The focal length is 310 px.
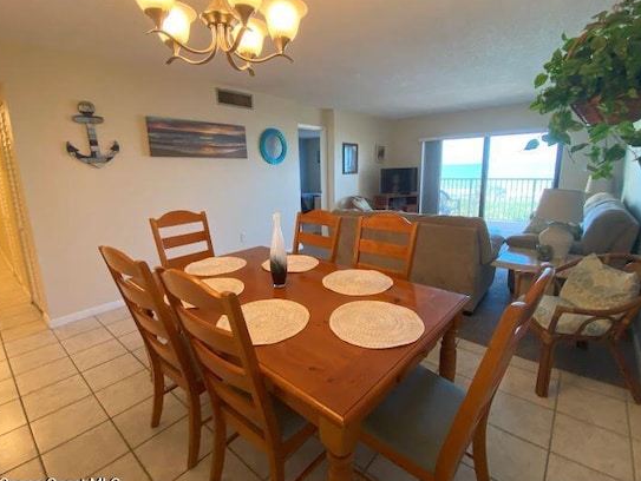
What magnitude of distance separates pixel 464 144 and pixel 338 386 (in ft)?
19.5

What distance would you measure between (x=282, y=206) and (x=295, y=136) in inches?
41.4

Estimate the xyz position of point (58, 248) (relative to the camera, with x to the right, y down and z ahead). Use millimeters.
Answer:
(-2212, 56, 2596)

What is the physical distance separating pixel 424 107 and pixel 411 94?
1105mm

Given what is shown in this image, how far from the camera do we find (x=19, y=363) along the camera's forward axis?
2.17 meters

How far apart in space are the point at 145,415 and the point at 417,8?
287 cm

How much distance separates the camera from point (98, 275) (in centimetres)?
284

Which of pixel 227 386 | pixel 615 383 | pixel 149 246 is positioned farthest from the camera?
pixel 149 246

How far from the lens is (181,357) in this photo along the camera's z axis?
1.22 m

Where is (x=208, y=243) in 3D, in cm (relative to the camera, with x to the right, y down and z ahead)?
(-82, 1, 224)

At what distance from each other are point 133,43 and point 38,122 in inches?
38.5

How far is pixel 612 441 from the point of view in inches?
56.7

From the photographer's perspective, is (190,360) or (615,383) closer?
(190,360)

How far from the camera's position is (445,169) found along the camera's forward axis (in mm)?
6045

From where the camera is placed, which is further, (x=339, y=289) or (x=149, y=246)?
(x=149, y=246)

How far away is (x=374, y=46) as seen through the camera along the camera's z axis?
243 centimetres

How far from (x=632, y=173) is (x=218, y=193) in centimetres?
475

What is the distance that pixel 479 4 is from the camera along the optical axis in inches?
71.6

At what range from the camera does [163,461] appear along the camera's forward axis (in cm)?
143

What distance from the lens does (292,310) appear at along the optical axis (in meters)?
1.25

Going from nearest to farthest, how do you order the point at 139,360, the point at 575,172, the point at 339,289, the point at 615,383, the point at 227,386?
the point at 227,386, the point at 339,289, the point at 615,383, the point at 139,360, the point at 575,172

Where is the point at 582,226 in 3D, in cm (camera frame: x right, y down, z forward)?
(252, -14, 292)
